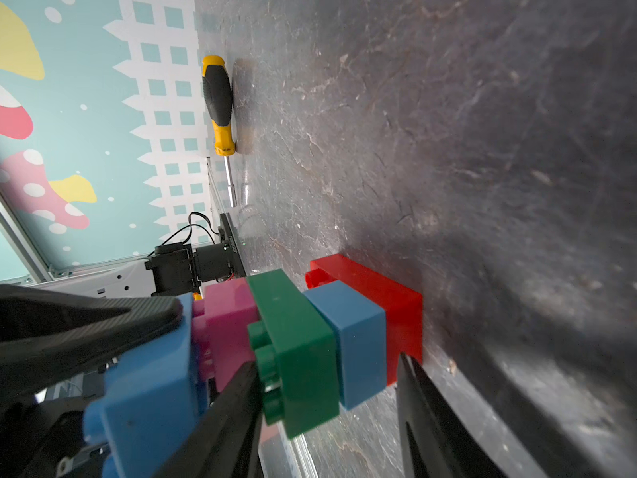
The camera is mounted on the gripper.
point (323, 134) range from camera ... 15 cm
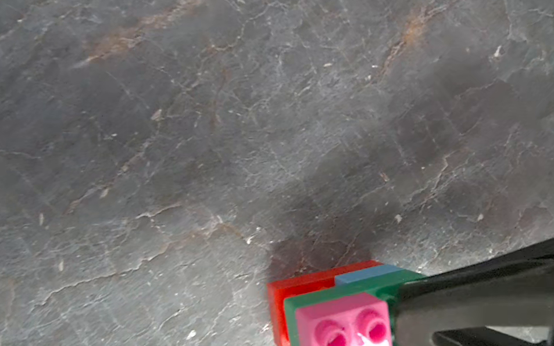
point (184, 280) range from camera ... 22 cm
